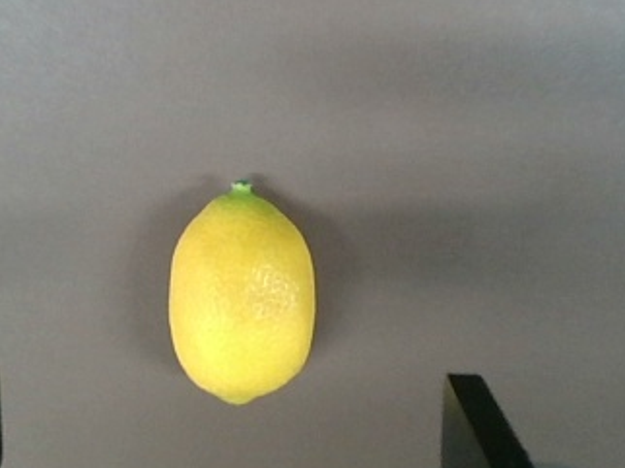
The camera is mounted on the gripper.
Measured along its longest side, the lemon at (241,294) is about 9.3 cm.
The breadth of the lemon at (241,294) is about 5.9 cm.
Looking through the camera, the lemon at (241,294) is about 29.5 cm away.
